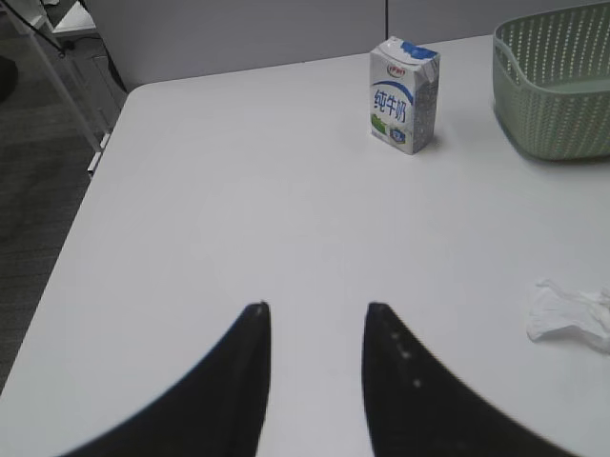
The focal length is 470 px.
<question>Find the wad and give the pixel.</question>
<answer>(572,315)</answer>
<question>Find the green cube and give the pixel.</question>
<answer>green cube not visible</answer>
